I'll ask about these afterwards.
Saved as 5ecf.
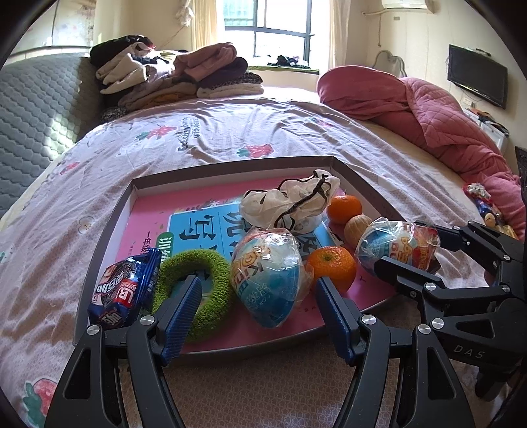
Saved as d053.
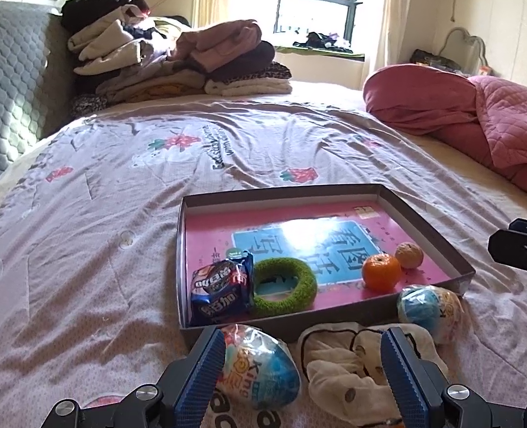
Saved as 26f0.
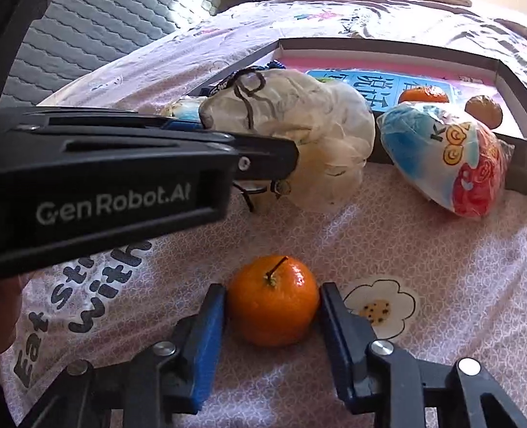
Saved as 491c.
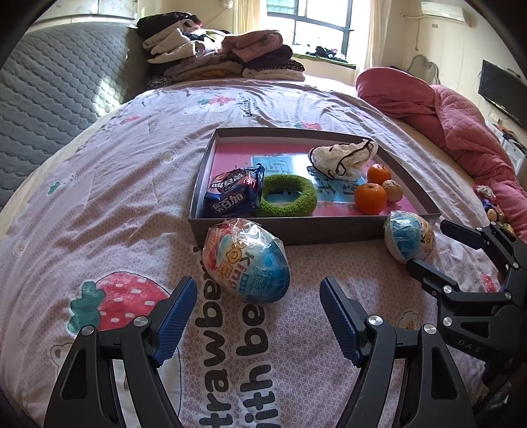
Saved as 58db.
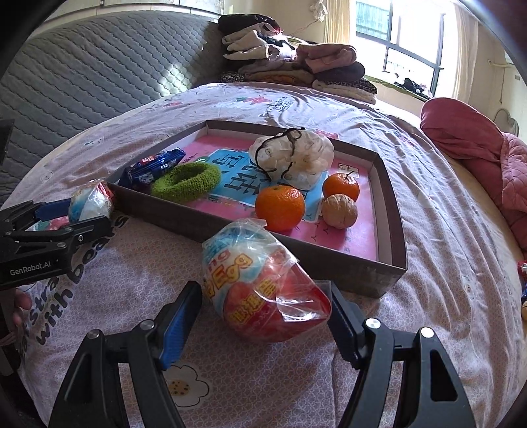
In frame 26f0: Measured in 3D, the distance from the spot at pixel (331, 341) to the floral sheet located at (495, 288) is 8.6 cm.
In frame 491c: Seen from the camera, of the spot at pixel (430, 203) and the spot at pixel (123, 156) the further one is the spot at pixel (123, 156).
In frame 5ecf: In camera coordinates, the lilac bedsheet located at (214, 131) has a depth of 43.9 cm.
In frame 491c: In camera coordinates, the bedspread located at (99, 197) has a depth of 21.6 cm.
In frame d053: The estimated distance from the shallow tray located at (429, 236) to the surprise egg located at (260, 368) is 29.1 cm.
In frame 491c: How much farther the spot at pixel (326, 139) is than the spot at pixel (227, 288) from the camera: 21.4 cm.
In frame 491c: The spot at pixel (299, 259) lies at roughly 17.8 cm from the camera.
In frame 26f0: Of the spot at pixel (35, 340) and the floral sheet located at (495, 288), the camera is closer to the floral sheet located at (495, 288).
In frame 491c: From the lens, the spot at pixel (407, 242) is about 14.3 cm away.
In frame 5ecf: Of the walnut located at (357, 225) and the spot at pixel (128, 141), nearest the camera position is the walnut located at (357, 225).
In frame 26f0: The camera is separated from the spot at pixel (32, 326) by 13.8 cm.
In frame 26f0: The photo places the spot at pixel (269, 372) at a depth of 10.5 cm.
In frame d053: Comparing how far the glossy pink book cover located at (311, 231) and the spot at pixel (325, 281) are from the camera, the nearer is the spot at pixel (325, 281).
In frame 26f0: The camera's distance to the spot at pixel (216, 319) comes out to 9.8 cm.
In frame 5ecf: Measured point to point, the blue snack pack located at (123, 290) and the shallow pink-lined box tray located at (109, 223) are 11.3 cm apart.
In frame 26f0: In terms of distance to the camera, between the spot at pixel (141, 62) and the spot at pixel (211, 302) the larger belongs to the spot at pixel (141, 62).
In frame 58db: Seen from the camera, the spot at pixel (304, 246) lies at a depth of 12.4 cm.
